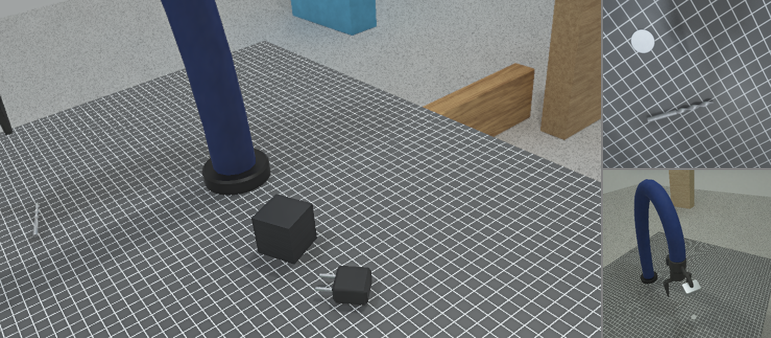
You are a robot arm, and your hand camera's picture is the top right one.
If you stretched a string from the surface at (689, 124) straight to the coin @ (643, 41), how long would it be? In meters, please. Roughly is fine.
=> roughly 0.11 meters
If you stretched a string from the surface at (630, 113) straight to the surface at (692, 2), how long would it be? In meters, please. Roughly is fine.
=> roughly 0.13 meters
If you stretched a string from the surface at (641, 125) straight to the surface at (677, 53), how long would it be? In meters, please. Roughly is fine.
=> roughly 0.09 meters
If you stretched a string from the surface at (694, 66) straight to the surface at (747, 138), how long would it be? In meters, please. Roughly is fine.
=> roughly 0.11 meters
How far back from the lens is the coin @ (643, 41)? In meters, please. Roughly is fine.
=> roughly 0.19 meters
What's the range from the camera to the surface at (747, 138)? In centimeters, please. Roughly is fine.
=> roughly 25 centimeters
